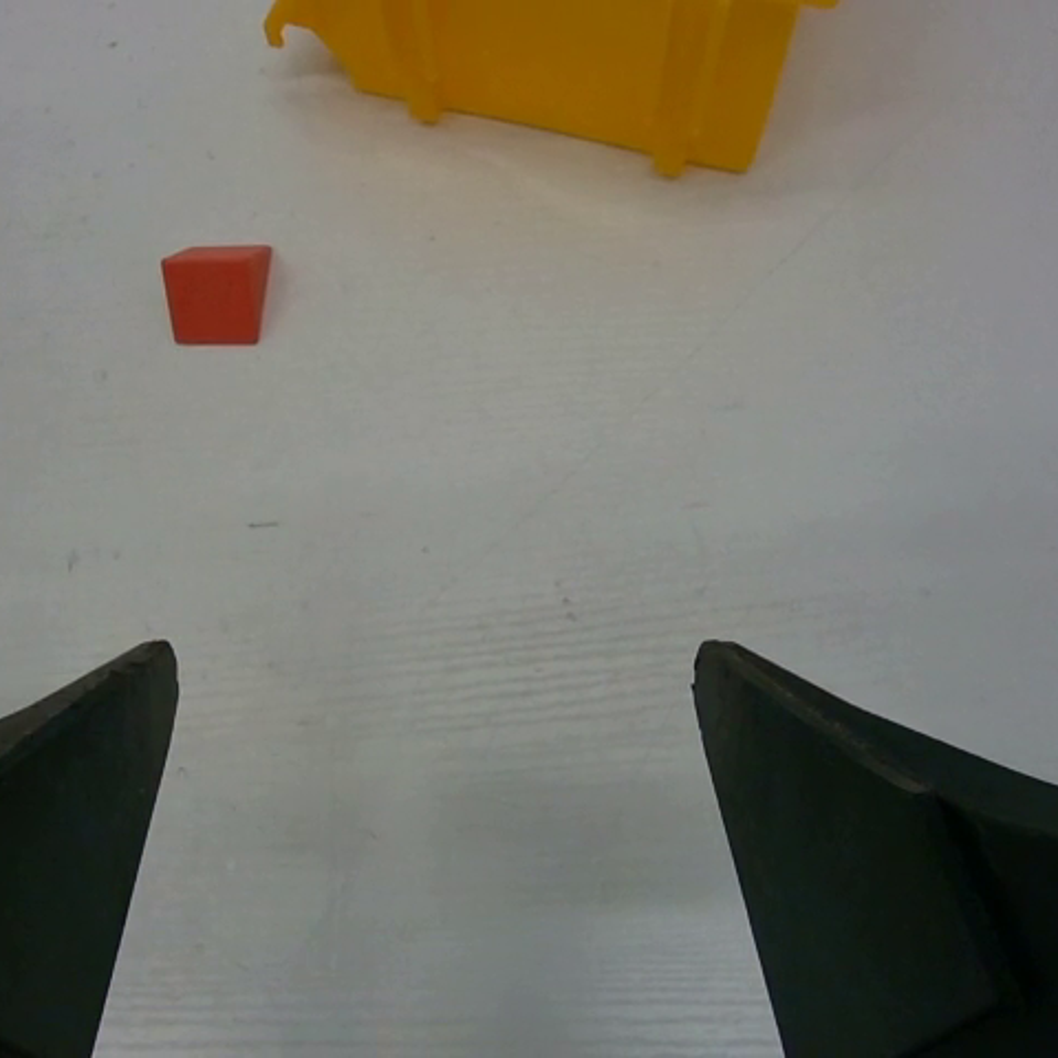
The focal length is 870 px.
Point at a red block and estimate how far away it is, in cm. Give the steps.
Location: (217, 285)
Endpoints: (168, 294), (265, 294)
Span in the image = 265 - 168 = 97 px
Actual span ≈ 3.2 cm
Depth = focal length × actual span / span in the image = 870 × 3.2 / 97 = 28.7 cm
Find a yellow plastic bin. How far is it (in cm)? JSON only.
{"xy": [666, 78], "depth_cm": 25.7}
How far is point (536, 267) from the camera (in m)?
0.285
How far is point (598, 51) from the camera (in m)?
0.264
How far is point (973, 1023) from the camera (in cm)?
7.3
